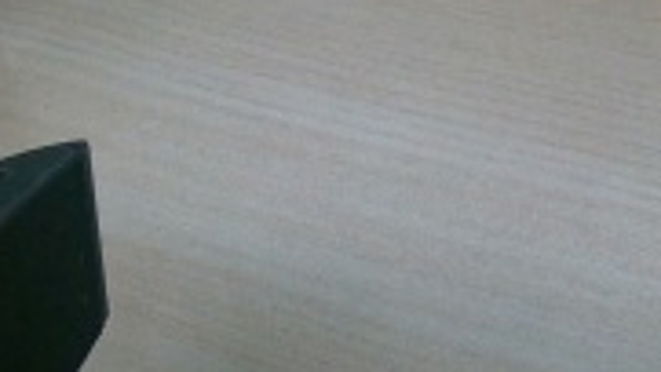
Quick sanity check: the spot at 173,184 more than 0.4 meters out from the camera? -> Nope
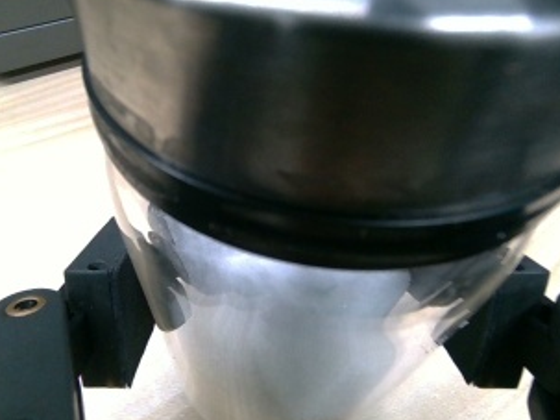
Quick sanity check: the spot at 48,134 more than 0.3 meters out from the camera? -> Nope
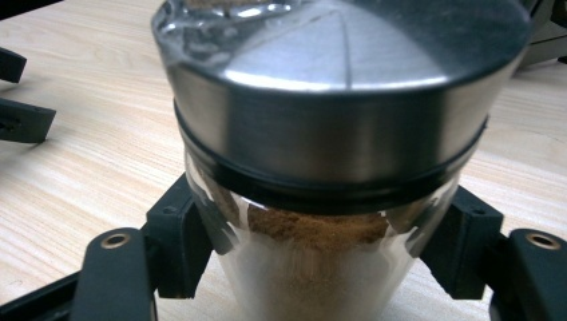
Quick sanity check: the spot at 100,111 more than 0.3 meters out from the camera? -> Nope
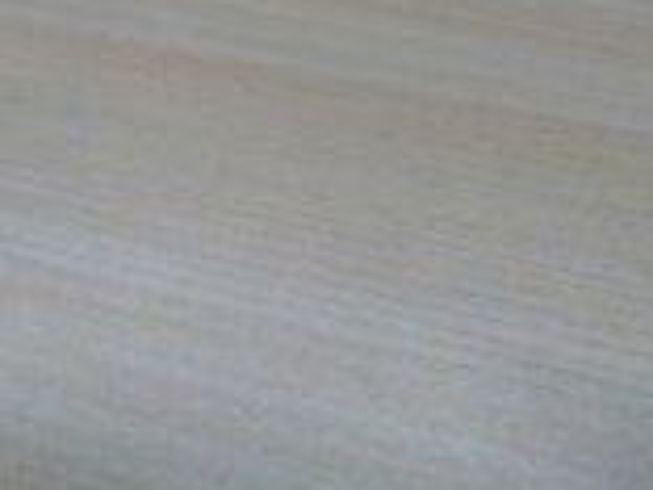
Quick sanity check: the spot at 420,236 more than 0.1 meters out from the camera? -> Yep
